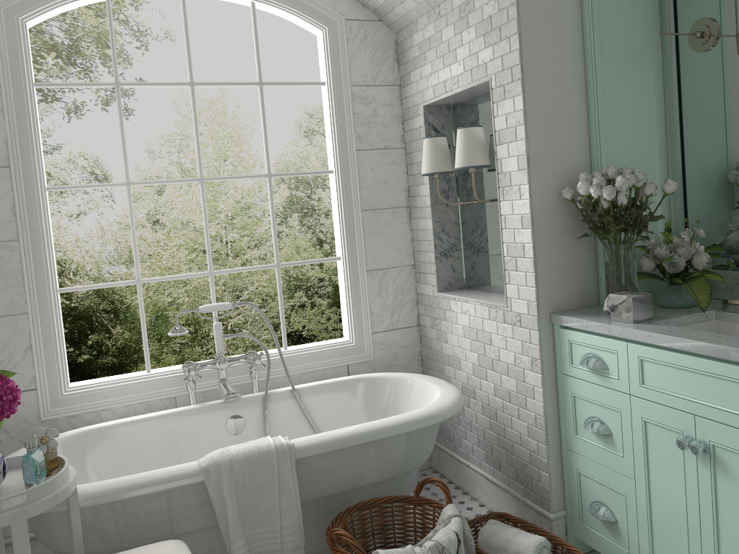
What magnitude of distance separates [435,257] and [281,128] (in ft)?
18.5

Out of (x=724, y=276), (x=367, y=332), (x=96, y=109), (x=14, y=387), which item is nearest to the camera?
(x=14, y=387)

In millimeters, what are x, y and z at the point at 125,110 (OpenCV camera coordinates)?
(-3076, -1770, 8075)

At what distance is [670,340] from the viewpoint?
7.59ft

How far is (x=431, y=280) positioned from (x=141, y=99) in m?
5.82

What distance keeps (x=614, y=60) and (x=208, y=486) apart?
8.37 ft

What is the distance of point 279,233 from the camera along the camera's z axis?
29.2 feet

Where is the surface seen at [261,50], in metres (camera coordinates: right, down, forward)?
(-1.47, -2.72, 8.72)

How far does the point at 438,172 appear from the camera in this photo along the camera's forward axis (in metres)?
3.46

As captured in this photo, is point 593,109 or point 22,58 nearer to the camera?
point 593,109

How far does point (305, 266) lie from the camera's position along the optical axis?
905cm

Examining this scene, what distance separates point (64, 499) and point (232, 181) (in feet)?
22.3

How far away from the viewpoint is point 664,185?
8.74ft

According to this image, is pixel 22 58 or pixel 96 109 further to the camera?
pixel 96 109

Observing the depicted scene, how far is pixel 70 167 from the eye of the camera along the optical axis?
7.85 meters

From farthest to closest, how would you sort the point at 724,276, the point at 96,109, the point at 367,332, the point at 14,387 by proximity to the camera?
the point at 96,109
the point at 367,332
the point at 724,276
the point at 14,387

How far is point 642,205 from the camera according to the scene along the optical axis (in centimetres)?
266

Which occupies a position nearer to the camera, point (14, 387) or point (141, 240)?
point (14, 387)

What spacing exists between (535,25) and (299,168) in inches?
250

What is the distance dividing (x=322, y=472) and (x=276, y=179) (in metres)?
6.53

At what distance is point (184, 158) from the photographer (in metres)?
8.37

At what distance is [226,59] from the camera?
336 inches

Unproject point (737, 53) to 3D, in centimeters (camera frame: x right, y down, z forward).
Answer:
(157, -84, 273)
